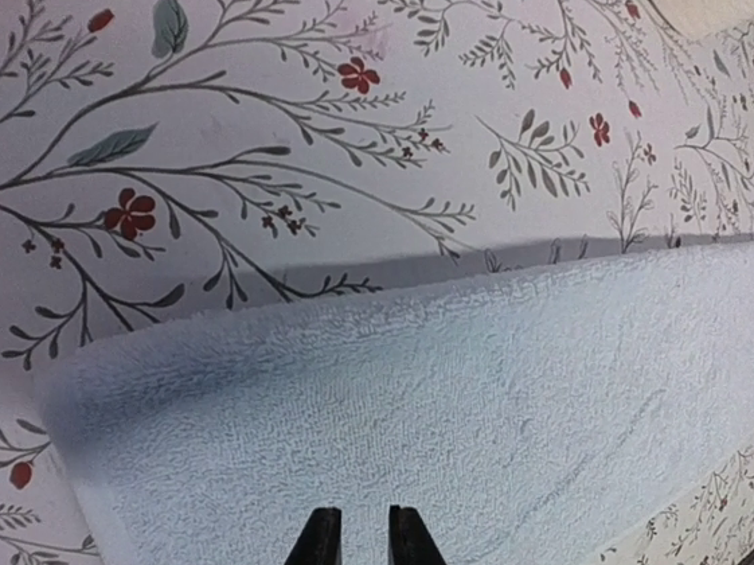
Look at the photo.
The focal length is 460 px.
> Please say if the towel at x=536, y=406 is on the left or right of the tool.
right
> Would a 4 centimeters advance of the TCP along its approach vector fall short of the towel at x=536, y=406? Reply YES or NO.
YES.
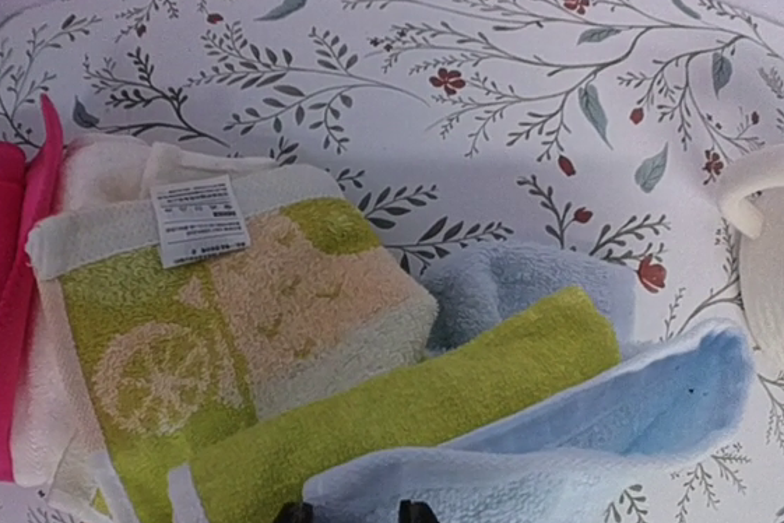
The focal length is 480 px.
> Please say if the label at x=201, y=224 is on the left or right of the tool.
left
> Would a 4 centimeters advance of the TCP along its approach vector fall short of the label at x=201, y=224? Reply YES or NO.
YES.
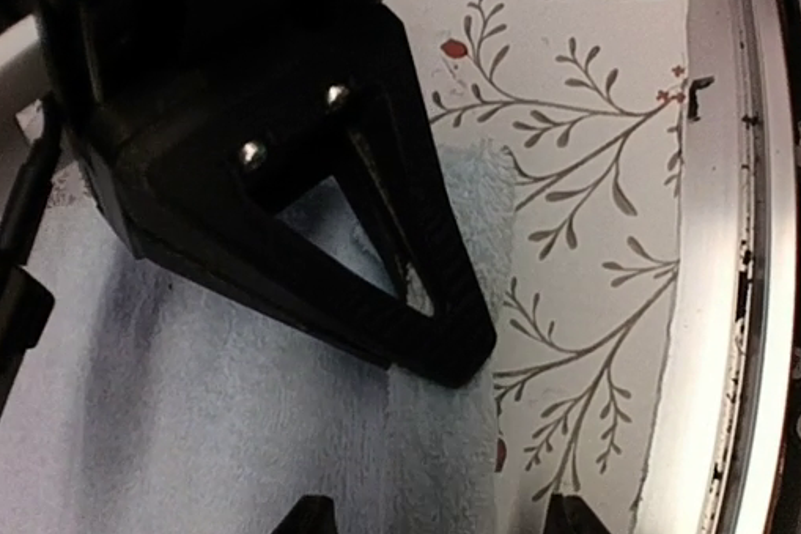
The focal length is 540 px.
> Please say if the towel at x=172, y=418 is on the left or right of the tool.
left
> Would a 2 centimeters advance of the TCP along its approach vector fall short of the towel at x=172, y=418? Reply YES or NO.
YES.
